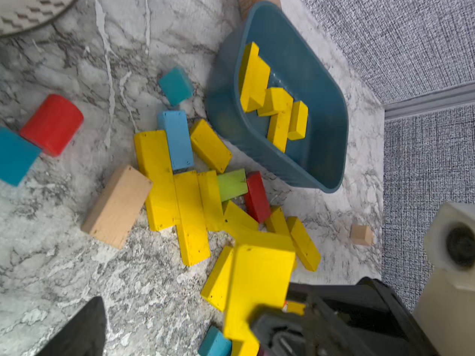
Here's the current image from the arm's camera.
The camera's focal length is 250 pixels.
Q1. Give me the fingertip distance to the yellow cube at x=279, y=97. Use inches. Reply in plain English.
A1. The yellow cube at x=279, y=97 is 11.9 inches away.

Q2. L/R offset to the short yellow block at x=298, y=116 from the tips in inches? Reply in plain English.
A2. Around 5.7 inches right.

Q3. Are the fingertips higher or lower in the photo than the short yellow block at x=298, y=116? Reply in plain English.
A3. The fingertips are lower in the photo.

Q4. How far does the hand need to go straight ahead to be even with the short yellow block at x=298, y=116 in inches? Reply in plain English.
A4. Approximately 11.7 inches.

